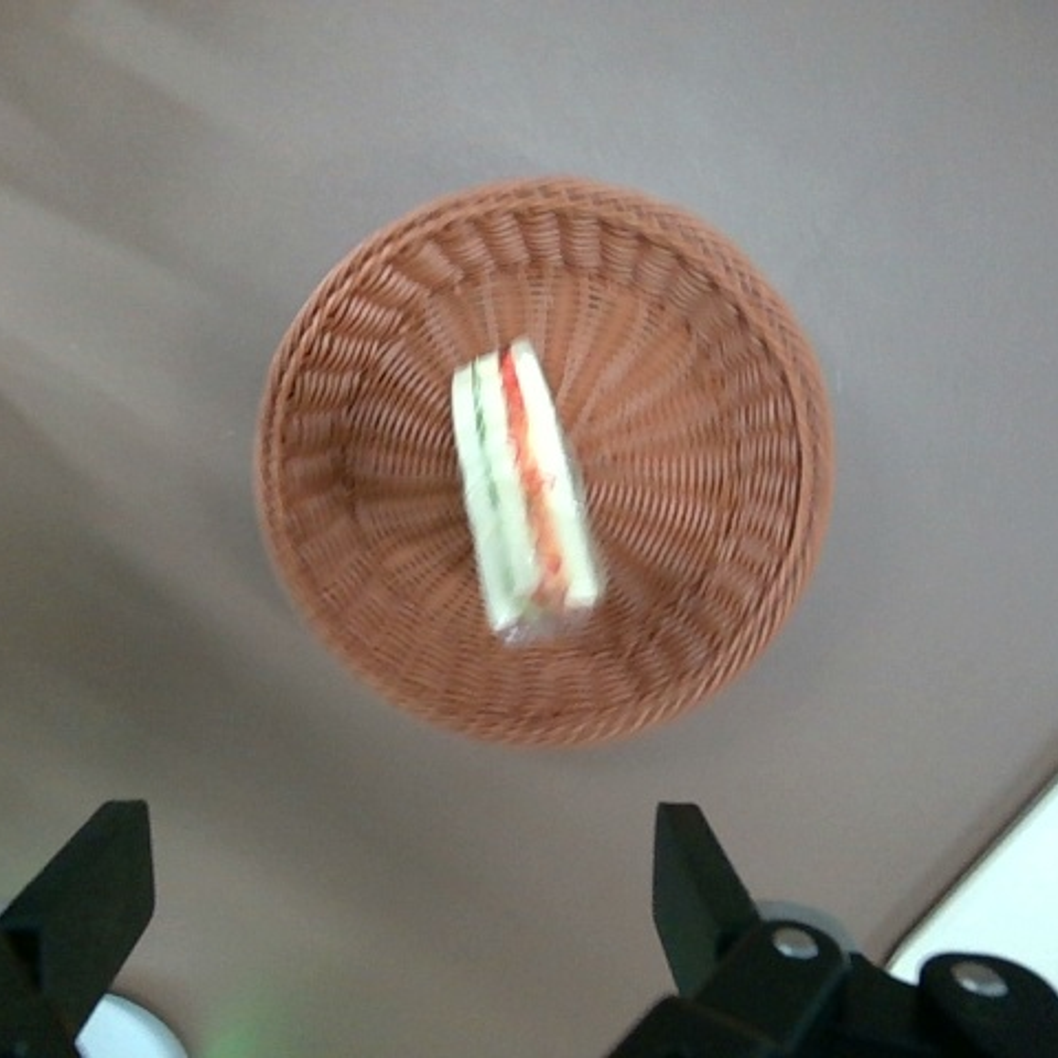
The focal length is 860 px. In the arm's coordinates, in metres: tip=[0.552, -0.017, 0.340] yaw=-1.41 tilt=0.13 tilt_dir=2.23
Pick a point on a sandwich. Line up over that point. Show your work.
Sandwich: pixel (527, 497)
Spot straight below the gripper: (502, 541)
Error right in the picture ≈ 0.011 m
Error up in the picture ≈ 0.017 m
Picture right, in the arm's axes = (cos(yaw), sin(yaw)) = (cos(-1.41), sin(-1.41)) = (0.160, -0.987)
Picture up, in the arm's axes = (-sin(yaw), cos(yaw)) = (0.987, 0.160)
Move = error right × picture right + error up × picture up = 0.011 × (0.160, -0.987) + 0.017 × (0.987, 0.160) = (0.019, -0.008) m
Goal = tip + move = (0.552, -0.017) + (0.019, -0.008) = (0.571, -0.025) m
Length of the move = √(0.019² + (-0.008)²) = 0.021 m
Lined up already (within 0.02 m)? 0.021 ≥ 0.02, so no
